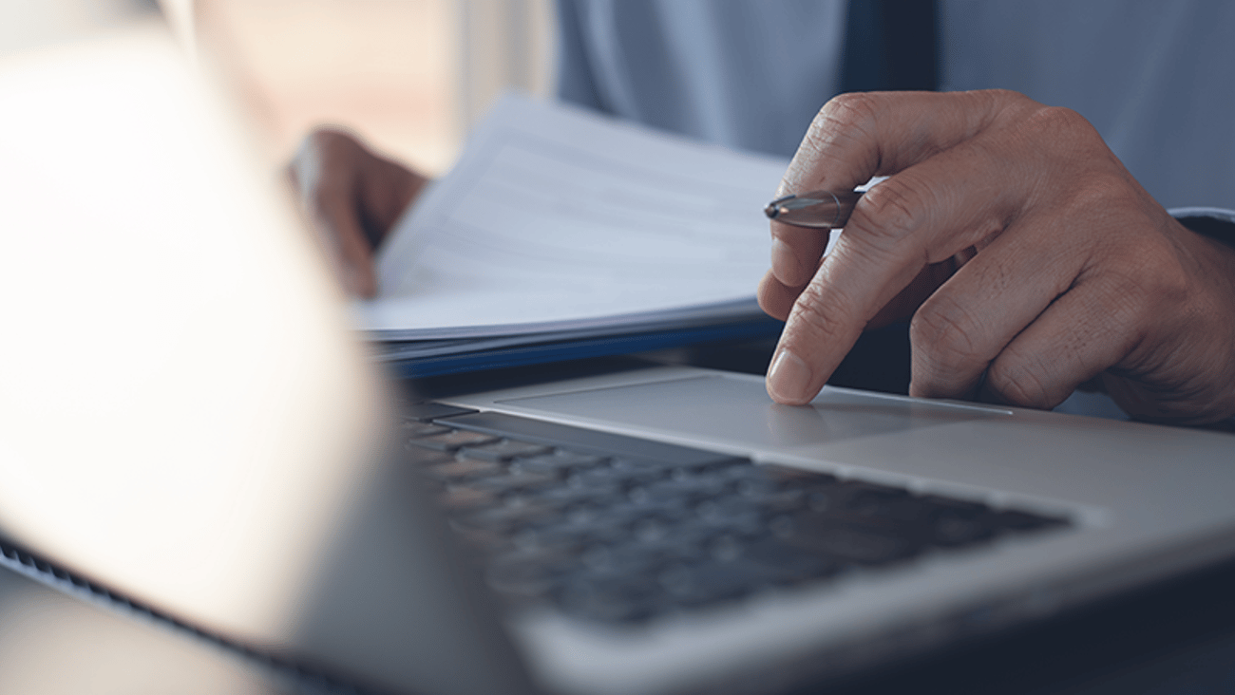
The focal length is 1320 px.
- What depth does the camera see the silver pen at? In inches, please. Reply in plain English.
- I'd estimate 14.2 in.
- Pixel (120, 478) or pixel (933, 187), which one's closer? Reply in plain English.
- Pixel (120, 478), it seems.
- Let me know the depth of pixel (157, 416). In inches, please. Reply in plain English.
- The depth is 9.6 in.
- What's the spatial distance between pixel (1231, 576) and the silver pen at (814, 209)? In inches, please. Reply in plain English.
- Estimated: 5.9 in.
